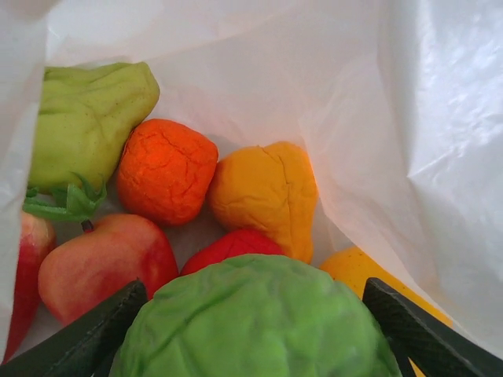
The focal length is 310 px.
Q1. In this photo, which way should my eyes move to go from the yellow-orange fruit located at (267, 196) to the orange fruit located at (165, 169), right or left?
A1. Left.

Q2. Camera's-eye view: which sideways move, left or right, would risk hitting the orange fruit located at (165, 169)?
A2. Left.

